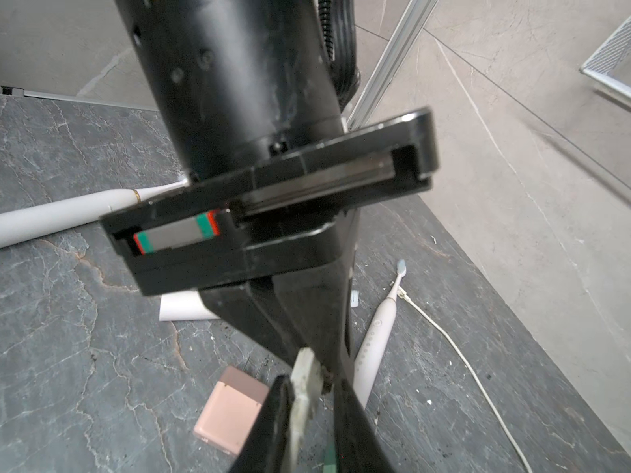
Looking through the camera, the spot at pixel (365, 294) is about 35.1 centimetres away.
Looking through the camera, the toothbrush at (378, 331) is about 29.7 centimetres away.
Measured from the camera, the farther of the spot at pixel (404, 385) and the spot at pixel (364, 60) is the spot at pixel (364, 60).
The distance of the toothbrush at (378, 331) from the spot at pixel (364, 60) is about 56.9 centimetres.
